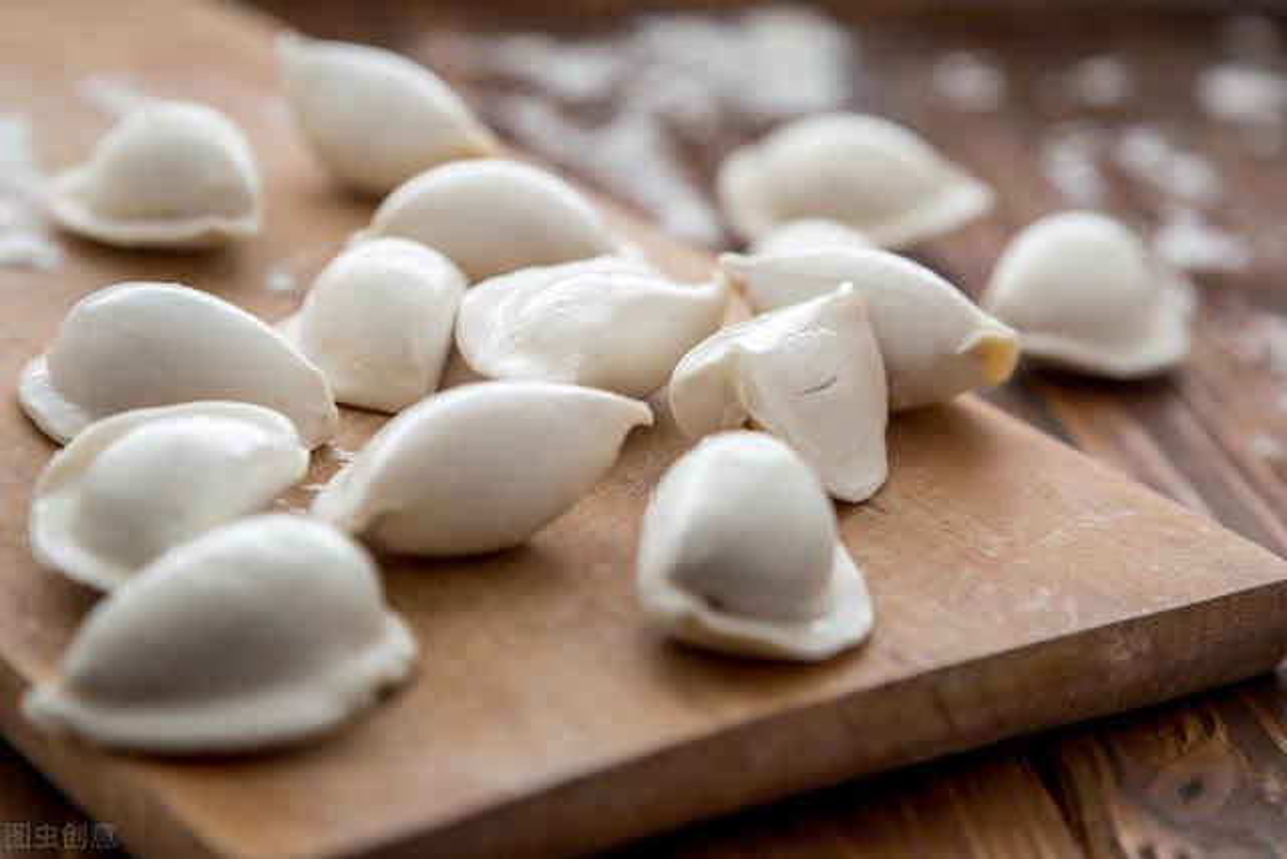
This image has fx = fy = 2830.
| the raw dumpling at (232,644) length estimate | 6.0 cm. |
